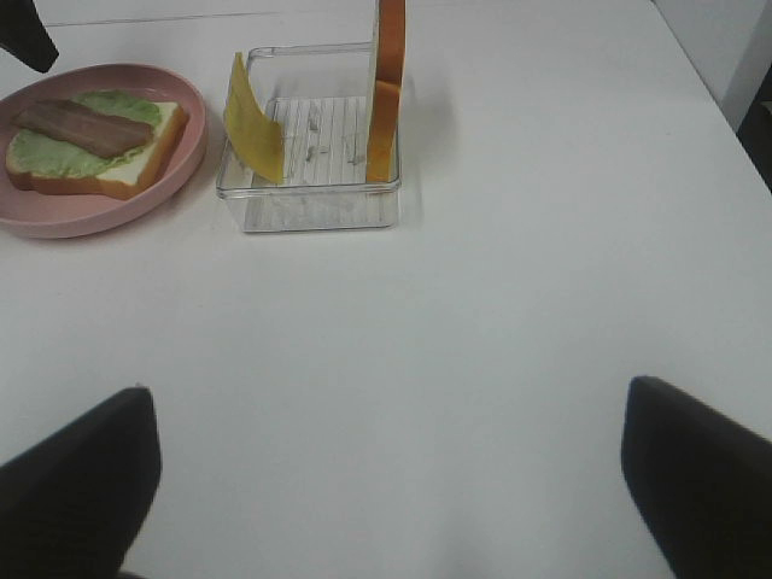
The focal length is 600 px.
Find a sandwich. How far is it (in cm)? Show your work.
Position in the image: (98, 141)
Opposite edges: (14, 137), (174, 149)
Apparent size = sqrt((174 - 14)^2 + (149 - 137)^2) = 160 px
True size ≈ 13.2 cm
Depth = focal length * true size / apparent size = 600 * 13.2 / 160 = 49.5 cm
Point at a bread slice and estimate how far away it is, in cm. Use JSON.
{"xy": [127, 180], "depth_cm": 47.7}
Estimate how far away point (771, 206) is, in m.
0.448
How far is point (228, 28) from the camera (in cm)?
66.5
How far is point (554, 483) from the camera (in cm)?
33.0
